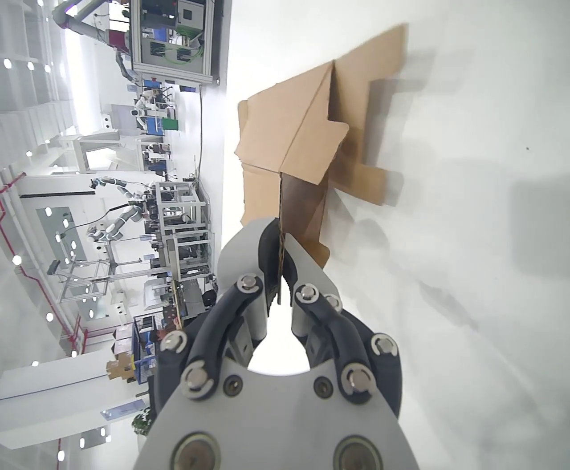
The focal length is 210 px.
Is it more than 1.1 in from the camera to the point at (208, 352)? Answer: yes
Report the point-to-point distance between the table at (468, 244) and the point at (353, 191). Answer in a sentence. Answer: In the real scene, the table at (468, 244) and the point at (353, 191) are separated by 2.8 in, point to point.
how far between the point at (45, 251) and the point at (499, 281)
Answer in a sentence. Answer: Taking depth into account, the point at (45, 251) and the point at (499, 281) are 312.8 in apart.
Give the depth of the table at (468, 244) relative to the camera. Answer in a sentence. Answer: The distance from the camera to the table at (468, 244) comes out to 3.7 in.
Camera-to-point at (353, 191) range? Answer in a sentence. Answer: Looking through the camera, the point at (353, 191) is about 5.7 in away.
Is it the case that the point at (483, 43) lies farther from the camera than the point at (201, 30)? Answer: no
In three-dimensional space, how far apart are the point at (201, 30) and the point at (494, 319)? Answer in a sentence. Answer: The real-world distance between the point at (201, 30) and the point at (494, 319) is approximately 122.3 in.
